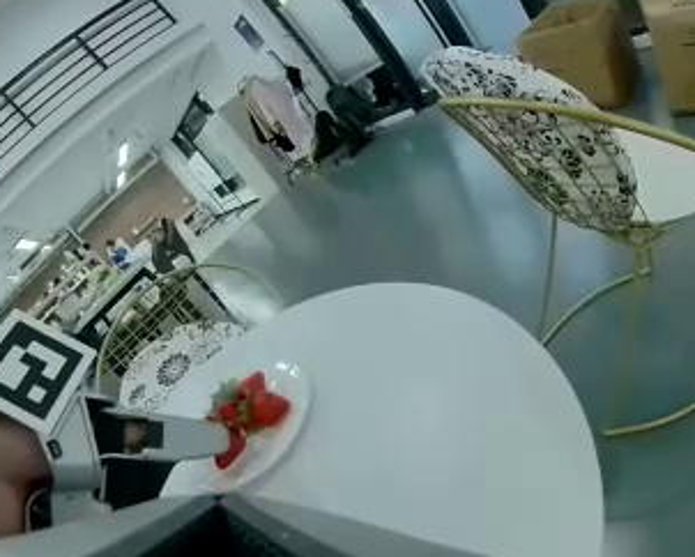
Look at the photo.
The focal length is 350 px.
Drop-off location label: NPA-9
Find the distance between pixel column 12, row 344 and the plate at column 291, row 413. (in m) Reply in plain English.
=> About 0.221 metres apart.
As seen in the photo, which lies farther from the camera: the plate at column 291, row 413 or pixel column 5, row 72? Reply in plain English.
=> Pixel column 5, row 72 is further away.
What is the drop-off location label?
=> The drop-off location label is NPA-9.
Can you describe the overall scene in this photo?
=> A tilted view shows a round white table with a plate of strawberries near a gripper. Chairs with gold-coloured wire frames and black-and-white patterned cushions stand around it on a shiny grey floor. Behind them are a clothes rack, cardboard boxes, a busy work area and a railing higher up.
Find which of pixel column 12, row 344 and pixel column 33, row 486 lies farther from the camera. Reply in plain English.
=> My answer is pixel column 12, row 344.
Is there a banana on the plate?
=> No, there is no banana on the plate.
